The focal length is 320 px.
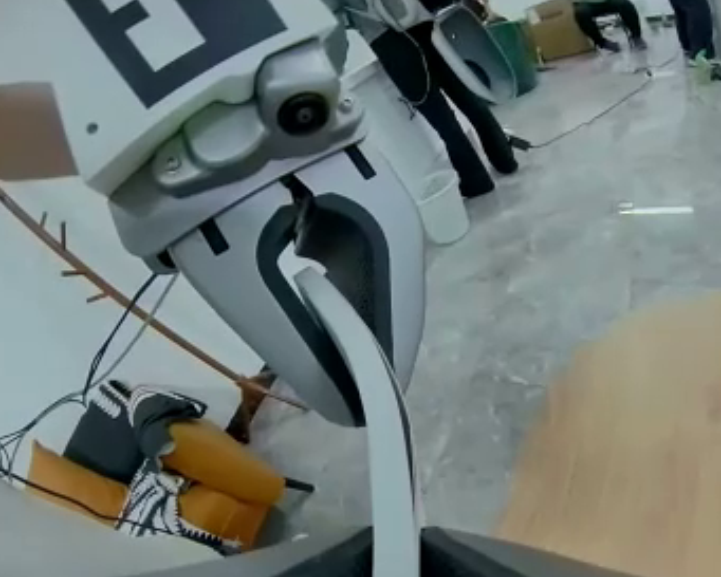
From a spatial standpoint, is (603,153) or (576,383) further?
(603,153)

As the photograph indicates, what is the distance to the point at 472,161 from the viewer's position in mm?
1554

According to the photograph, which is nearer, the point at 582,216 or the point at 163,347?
the point at 582,216

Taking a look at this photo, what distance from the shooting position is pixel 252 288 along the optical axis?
115mm

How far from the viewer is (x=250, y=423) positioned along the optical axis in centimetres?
141.0

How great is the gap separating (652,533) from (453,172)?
1.441 m

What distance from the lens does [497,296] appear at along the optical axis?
1.069 metres

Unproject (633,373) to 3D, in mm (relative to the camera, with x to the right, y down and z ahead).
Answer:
(268, 70, 238)

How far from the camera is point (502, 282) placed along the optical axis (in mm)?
1106

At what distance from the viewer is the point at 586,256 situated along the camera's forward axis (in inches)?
37.54

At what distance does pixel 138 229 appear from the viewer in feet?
0.361

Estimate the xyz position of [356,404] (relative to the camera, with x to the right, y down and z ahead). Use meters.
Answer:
(-0.002, 0.043, 0.114)

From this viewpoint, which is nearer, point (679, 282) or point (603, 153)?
point (679, 282)

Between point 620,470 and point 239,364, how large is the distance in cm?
150.9

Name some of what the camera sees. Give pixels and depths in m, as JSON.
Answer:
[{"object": "book", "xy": [381, 531], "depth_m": 0.071}]

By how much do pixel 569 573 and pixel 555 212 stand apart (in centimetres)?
145.5

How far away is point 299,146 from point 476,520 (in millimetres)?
805

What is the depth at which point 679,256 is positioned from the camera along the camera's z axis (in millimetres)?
726
